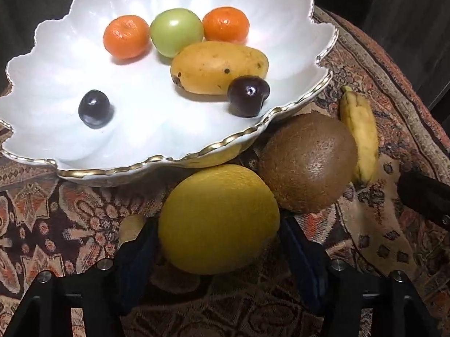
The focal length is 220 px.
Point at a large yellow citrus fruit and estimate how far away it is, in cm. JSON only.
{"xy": [219, 219], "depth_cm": 9.2}
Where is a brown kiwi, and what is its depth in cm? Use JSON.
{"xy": [308, 161], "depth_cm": 10.9}
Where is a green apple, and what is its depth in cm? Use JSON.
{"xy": [176, 28], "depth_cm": 16.0}
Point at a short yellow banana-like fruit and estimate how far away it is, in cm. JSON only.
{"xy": [356, 114], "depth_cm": 14.8}
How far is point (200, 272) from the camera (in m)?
0.096
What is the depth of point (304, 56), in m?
0.145
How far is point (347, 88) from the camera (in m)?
0.178
